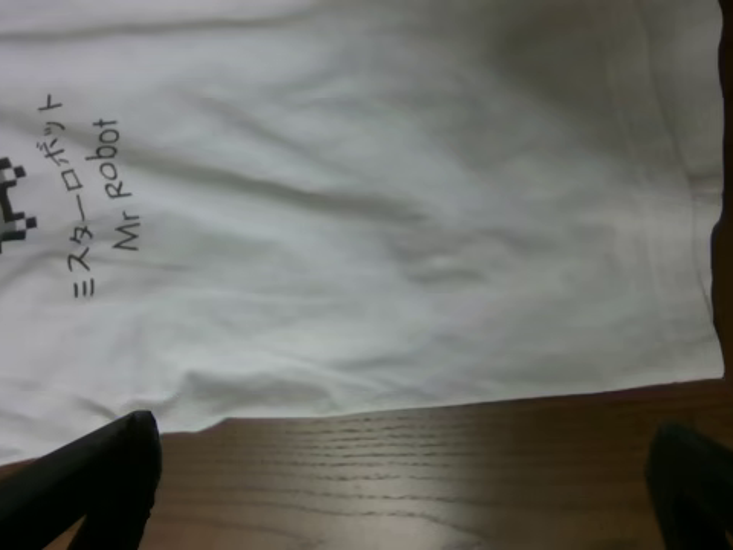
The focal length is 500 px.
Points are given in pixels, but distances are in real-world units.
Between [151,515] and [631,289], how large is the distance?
28.5 cm

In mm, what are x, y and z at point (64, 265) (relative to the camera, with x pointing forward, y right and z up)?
(283, -165, 5)

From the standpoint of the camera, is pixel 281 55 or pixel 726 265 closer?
pixel 726 265

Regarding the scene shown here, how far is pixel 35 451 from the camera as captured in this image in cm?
29.8

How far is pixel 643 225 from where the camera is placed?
0.729 feet

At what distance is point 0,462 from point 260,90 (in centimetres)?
26.3

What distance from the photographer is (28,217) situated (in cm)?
28.6

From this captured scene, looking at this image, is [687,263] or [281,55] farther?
[281,55]

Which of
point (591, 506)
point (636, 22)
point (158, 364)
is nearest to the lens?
point (636, 22)

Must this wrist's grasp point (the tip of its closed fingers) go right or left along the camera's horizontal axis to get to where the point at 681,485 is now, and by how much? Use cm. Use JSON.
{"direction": "right", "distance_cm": 4.7}

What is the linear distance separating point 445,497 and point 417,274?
11.6 cm

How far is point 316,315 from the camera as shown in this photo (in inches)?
10.16

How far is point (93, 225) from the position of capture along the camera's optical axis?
0.279 metres

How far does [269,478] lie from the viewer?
0.893 ft

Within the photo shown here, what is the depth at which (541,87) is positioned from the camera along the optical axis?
0.226 m

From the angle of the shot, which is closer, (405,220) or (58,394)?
(405,220)

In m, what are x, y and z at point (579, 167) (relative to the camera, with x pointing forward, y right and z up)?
(0.226, 0.100, 0.051)

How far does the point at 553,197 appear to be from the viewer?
0.753 ft

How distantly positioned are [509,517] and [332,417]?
0.341 ft

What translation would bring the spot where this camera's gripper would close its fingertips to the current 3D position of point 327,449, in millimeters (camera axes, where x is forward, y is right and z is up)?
(169, -27, -58)

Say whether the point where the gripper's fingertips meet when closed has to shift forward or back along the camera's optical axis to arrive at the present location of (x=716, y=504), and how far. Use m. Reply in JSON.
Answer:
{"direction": "back", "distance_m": 0.023}

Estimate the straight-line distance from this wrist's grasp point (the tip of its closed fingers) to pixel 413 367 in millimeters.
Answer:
157

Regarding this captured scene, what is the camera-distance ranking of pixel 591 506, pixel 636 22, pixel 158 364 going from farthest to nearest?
pixel 158 364 → pixel 591 506 → pixel 636 22

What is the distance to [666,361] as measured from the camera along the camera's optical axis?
0.740 ft

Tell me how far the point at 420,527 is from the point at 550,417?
0.090 meters

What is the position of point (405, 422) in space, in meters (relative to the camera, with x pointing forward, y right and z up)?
(0.254, 0.020, -0.076)

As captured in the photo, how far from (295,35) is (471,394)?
19.9cm
